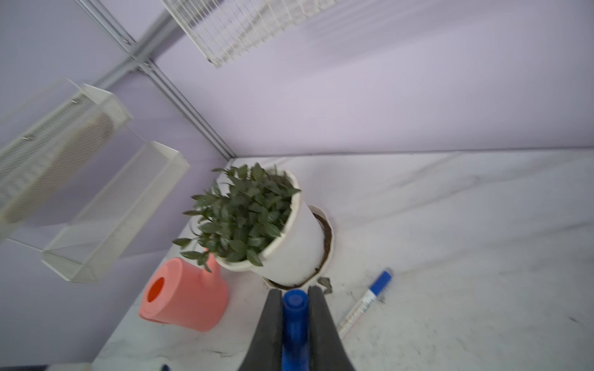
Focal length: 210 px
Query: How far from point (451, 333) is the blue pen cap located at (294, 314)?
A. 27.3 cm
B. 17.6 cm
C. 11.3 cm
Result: A.
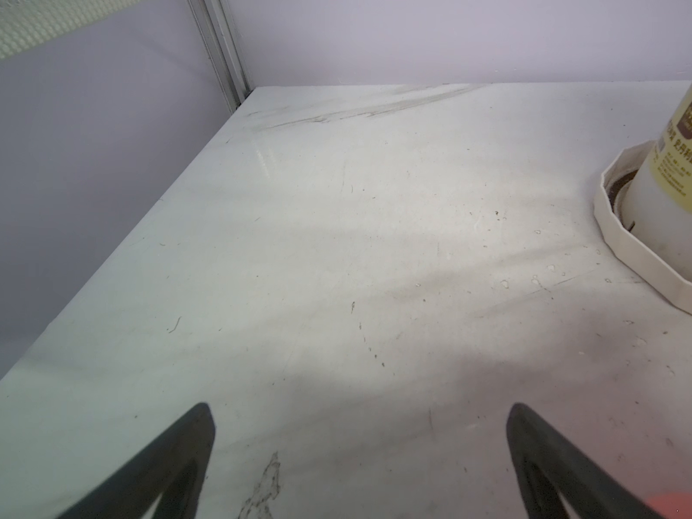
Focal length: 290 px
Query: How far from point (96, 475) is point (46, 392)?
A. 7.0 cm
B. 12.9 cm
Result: A.
